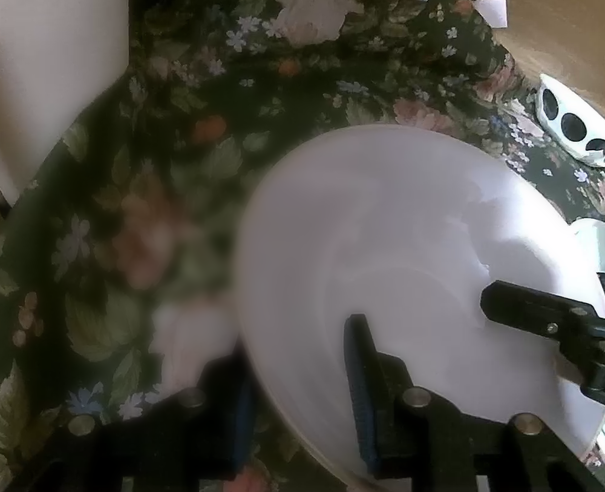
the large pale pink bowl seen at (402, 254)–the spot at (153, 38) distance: 20.7 cm.
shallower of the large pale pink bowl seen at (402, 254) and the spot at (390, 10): The large pale pink bowl seen at (402, 254).
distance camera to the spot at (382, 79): 28.8 cm.
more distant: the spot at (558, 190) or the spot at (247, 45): The spot at (558, 190).
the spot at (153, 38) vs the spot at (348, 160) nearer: The spot at (348, 160).
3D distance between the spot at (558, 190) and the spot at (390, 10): 21.8 cm.
